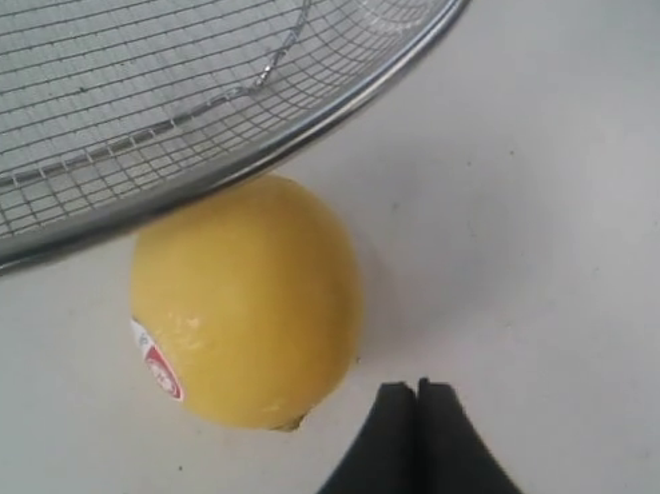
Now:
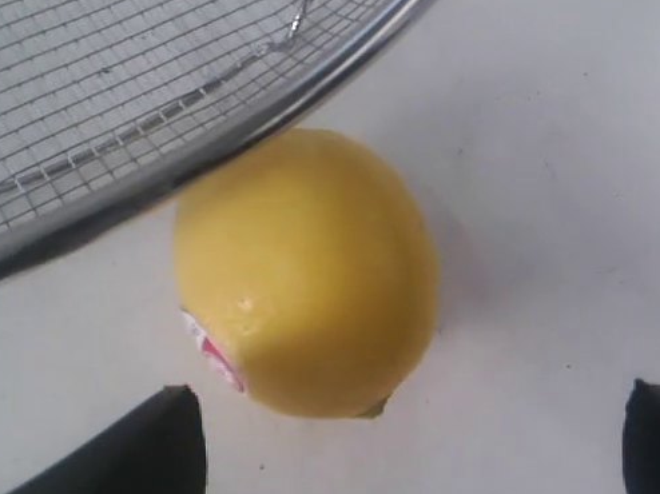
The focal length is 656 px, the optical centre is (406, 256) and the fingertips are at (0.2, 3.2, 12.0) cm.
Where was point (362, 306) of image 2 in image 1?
[295, 333]
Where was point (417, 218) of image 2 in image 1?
[351, 260]
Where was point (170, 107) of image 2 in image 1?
[140, 134]
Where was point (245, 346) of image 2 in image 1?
[187, 358]
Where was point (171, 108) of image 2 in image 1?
[141, 135]
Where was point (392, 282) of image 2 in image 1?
[323, 314]
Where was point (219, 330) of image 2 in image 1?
[166, 342]
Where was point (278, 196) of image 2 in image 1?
[235, 233]
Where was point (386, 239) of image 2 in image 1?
[323, 278]
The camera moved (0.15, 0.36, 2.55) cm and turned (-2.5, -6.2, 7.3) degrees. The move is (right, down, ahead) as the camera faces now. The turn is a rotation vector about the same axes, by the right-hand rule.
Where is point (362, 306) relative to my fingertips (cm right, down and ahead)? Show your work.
Same point in image 1: (295, 333)
Lens distortion: small
With the camera's turn undone = (295, 333) rotated by (2.5, 6.2, -7.3) degrees = (376, 312)
Shift in x = 376 - 362 = 14 px
Pixels from centre = 376 - 406 = -30 px
Depth = (focal length × move right - pixels from centre × move ahead) / shift = (656 × 0.15 - (-30) × 2.55) / 14 = (98.4 - (-76.5)) / 14 = 174.9 / 14 = 12.5 cm
Right of the camera = (x - centre x) × depth / focal length = (362 - 406) × 12.5 / 656 = -0.8 cm
Down from the camera = (y - centre y) × depth / focal length = (306 - 256) × 12.5 / 656 = 1.0 cm
Offset = (right, down, depth) - fingertips = (-0.8, 1.0, 12.5) - (0.2, 3.2, 12.0) = (-1.0, -2.2, 0.5) cm
Between the fingers? no
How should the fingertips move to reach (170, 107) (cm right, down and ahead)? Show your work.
Same point in image 1: (140, 134)
Lens distortion: small
With the camera's turn undone = (140, 134) rotated by (2.5, 6.2, -7.3) degrees = (203, 139)
Shift in x = 203 - 170 = 33 px
Pixels from centre = 203 - 406 = -203 px
Depth = (focal length × move right - pixels from centre × move ahead) / shift = (656 × 0.15 - (-203) × 2.55) / 33 = (98.4 - (-517.65)) / 33 = 616.05 / 33 = 18.7 cm
Right of the camera = (x - centre x) × depth / focal length = (170 - 406) × 18.7 / 656 = -6.7 cm
Down from the camera = (y - centre y) × depth / focal length = (107 - 256) × 18.7 / 656 = -4.2 cm
Offset = (right, down, depth) - fingertips = (-6.7, -4.2, 18.7) - (0.2, 3.2, 12.0) = (-6.9, -7.4, 6.7) cm
Between the fingers? no
